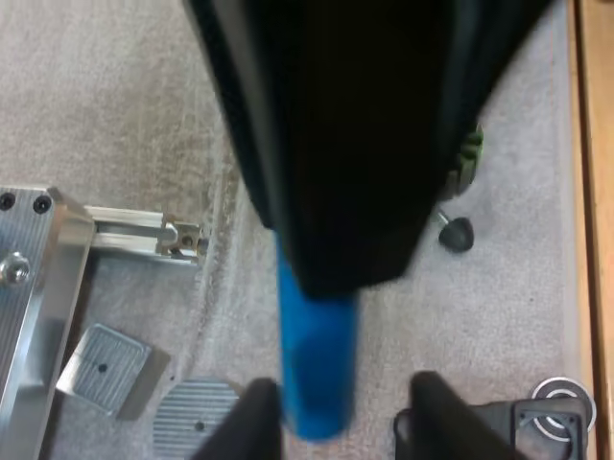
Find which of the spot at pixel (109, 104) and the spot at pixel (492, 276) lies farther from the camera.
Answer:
The spot at pixel (109, 104)
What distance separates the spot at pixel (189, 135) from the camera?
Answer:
Around 37.8 cm
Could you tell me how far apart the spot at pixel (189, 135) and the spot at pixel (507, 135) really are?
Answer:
Around 19.8 cm
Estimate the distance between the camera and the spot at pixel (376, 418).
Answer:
Around 31.2 cm
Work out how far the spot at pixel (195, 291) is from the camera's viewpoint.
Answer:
Around 34.7 cm
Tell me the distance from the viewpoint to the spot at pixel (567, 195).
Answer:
Around 33.2 cm
